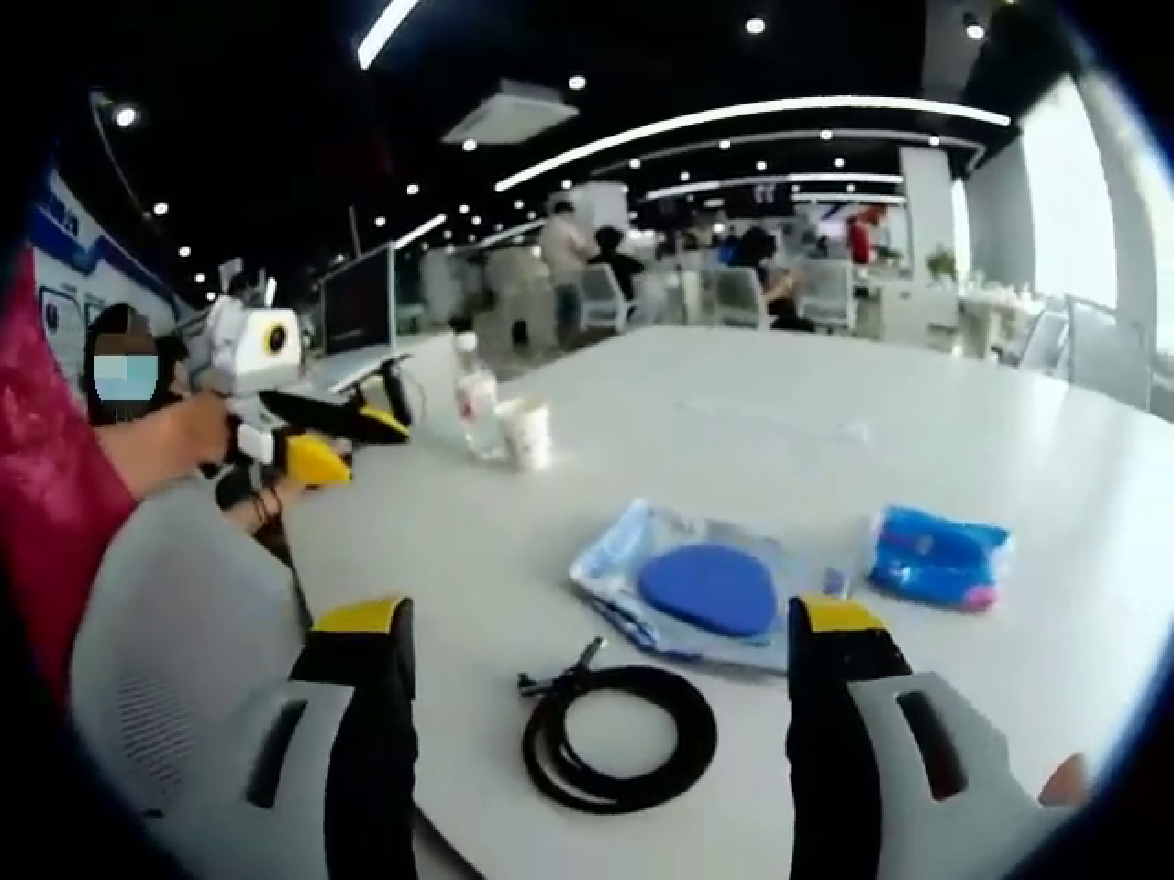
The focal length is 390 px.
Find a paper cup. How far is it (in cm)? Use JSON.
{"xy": [523, 417], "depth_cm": 46.6}
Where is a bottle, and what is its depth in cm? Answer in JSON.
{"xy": [474, 376], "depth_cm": 50.7}
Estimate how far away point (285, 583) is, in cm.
31.9
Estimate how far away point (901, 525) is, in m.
0.235
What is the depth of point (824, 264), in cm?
238.8
